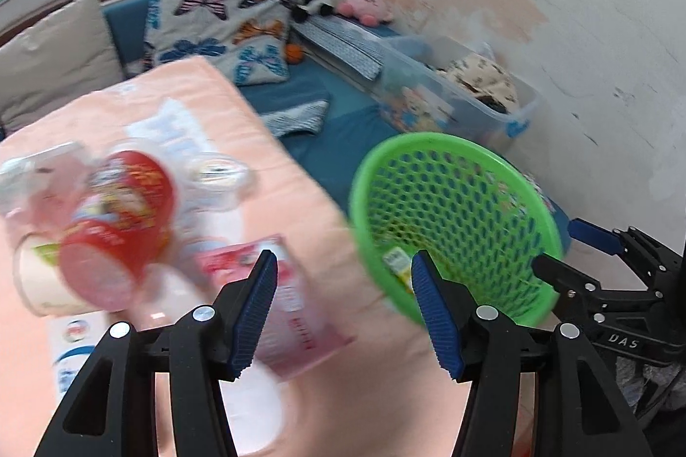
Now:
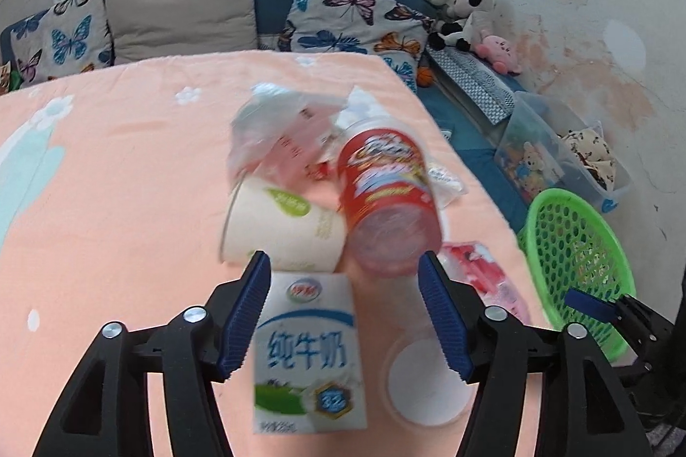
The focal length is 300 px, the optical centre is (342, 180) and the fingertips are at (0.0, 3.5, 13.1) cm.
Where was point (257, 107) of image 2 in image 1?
[4, 183]
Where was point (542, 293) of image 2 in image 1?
[378, 274]
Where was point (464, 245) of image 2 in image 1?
[246, 247]
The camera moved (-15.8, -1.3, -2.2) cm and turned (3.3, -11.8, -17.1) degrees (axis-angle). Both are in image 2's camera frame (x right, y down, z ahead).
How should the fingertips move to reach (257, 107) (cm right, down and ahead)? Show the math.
In image 1: (4, 183)
Lens distortion: too large to triangulate
Estimated depth ≈ 17.7 cm
Right of the camera ≈ -5.3 cm
Down from the camera ≈ -4.6 cm
From the fingertips = (right, down, depth) − fingertips = (-5.3, -4.6, 17.7) − (0.0, 3.5, 13.1) = (-5.3, -8.1, 4.6) cm
Is that point where the fingertips would close? no
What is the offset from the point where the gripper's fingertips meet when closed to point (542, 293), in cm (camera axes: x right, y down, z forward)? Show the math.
In image 1: (378, 274)
Lens distortion: too large to triangulate
Estimated depth ≈ 24.5 cm
Right of the camera ≈ 20.9 cm
Down from the camera ≈ 11.7 cm
From the fingertips = (right, down, depth) − fingertips = (20.9, 11.7, 24.5) − (0.0, 3.5, 13.1) = (20.9, 8.2, 11.4) cm
Is that point where the fingertips would close? no
